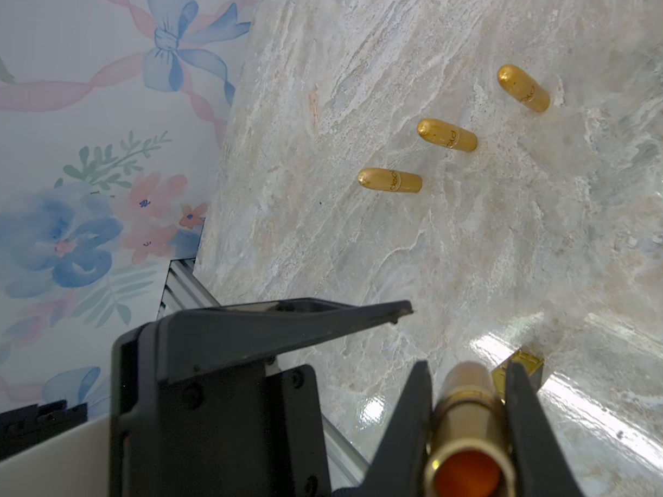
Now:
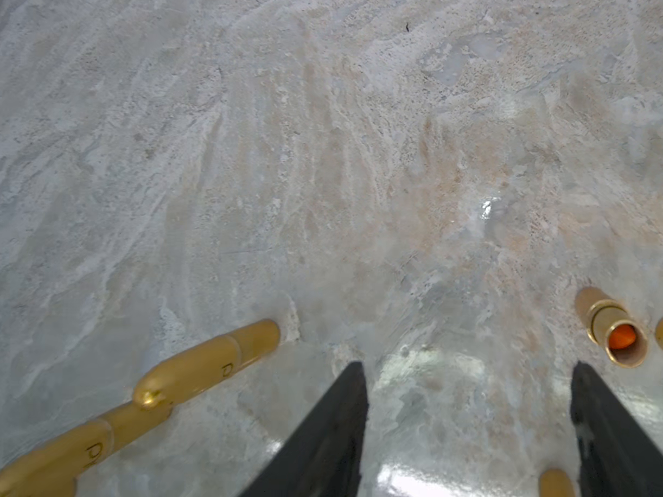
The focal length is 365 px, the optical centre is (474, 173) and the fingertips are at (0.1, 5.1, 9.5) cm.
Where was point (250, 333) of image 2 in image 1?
[529, 100]
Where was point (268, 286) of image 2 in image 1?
[544, 69]
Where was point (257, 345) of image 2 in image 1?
[533, 108]
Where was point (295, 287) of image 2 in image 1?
[563, 69]
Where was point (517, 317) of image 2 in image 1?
out of view
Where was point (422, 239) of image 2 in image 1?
out of view
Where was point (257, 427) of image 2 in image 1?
[529, 159]
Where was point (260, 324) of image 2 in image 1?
[536, 94]
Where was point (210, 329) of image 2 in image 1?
[503, 97]
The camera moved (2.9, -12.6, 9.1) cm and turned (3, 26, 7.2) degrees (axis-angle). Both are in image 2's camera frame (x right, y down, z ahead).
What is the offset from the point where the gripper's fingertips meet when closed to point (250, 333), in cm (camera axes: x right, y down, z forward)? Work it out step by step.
In image 1: (529, 100)
Lens distortion: small, but non-square pixels can throw off triangulation
Depth by eye ≈ 19.3 cm
Right of the camera ≈ -11.8 cm
Down from the camera ≈ 7.9 cm
Offset = (right, down, depth) − fingertips = (-11.8, 7.9, 19.3) − (0.1, 5.1, 9.5) = (-11.9, 2.8, 9.8) cm
Would closing now pinch that exact spot? no
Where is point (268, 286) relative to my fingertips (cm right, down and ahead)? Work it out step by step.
In image 1: (544, 69)
Lens distortion: small, but non-square pixels can throw off triangulation
Depth by eye ≈ 21.4 cm
Right of the camera ≈ -12.0 cm
Down from the camera ≈ 6.2 cm
Offset = (right, down, depth) − fingertips = (-12.0, 6.2, 21.4) − (0.1, 5.1, 9.5) = (-12.1, 1.1, 11.9) cm
Would closing now pinch that exact spot? no
